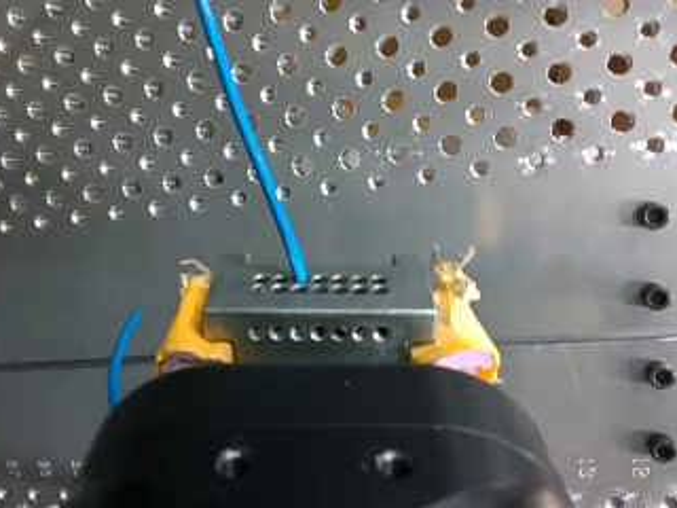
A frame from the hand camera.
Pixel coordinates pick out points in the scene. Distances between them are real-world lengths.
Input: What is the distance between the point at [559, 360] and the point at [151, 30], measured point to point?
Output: 0.222 m
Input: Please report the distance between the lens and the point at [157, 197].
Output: 0.291 m
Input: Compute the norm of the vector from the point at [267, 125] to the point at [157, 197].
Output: 0.062 m
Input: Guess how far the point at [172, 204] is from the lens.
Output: 0.289 m
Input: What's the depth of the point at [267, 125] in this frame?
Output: 0.274 m
